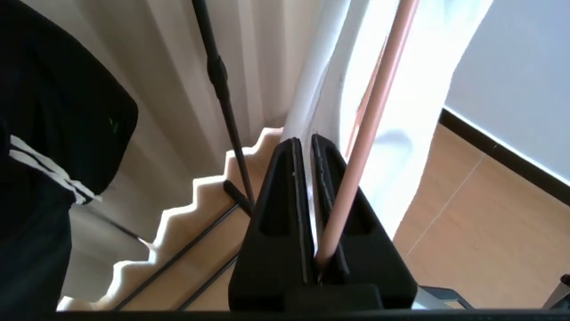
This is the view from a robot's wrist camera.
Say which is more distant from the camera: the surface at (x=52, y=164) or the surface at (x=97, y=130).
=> The surface at (x=97, y=130).
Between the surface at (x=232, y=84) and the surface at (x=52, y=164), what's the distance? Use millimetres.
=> 668 mm.
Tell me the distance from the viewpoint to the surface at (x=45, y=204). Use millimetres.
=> 394 mm.
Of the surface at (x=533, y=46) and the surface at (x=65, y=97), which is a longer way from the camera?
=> The surface at (x=533, y=46).
